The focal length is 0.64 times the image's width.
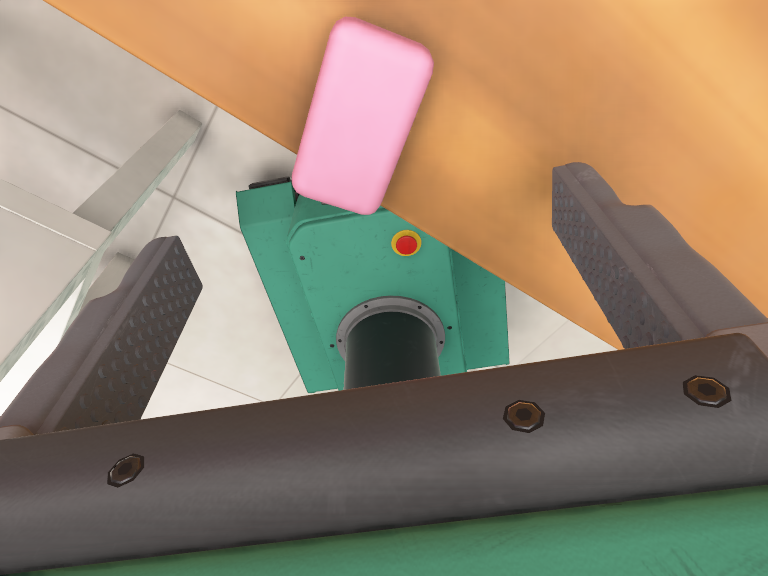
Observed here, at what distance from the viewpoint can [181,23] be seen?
0.131m

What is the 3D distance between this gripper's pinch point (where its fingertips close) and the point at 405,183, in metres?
0.022

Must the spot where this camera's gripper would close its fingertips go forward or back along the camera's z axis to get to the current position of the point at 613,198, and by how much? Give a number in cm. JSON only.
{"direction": "back", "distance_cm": 3.1}

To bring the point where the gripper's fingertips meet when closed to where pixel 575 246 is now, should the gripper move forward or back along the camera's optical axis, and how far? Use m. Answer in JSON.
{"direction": "back", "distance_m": 0.022}

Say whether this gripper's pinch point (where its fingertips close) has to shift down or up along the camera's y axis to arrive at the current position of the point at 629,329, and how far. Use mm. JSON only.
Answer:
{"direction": "down", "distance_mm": 26}

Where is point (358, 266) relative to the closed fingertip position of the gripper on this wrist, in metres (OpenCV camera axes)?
(-0.036, -0.018, 0.664)

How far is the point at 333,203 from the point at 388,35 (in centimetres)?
4.8

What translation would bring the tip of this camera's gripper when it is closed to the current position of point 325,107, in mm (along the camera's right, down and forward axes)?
(-10, -30, -20)

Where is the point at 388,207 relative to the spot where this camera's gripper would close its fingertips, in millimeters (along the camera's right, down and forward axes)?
(7, -9, 13)

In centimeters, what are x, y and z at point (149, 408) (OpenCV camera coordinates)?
(-64.0, 32.9, 136.3)

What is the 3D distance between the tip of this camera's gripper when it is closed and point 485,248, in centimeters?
4.7

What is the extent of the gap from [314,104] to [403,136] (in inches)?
1.00

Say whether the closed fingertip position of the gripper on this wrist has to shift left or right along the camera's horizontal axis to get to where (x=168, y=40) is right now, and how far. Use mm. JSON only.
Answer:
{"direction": "left", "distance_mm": 52}

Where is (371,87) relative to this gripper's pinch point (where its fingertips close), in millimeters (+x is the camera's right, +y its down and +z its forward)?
(2, -34, -23)

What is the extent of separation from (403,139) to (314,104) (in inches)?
1.01

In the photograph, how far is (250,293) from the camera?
3.739 feet

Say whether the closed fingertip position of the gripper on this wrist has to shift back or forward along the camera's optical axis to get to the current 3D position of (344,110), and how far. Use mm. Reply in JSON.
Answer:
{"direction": "back", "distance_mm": 20}

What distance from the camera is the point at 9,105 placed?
0.886m

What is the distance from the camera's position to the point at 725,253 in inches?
6.98

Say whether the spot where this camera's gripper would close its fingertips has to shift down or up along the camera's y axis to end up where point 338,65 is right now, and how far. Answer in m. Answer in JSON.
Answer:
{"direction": "up", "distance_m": 0.038}
